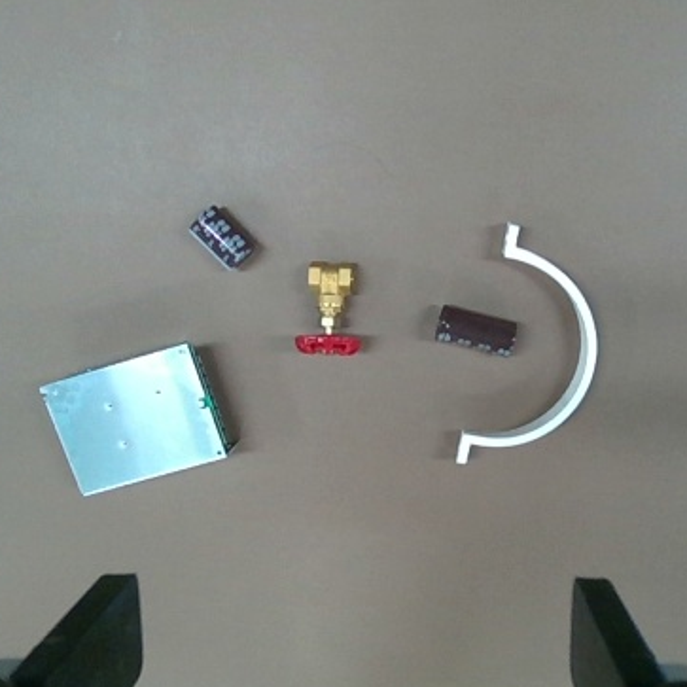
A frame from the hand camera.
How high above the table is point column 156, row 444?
3.8 centimetres
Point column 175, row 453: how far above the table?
3.7 centimetres
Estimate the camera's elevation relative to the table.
60.1 centimetres
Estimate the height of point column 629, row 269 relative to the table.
0.0 centimetres
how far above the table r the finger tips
45.1 centimetres
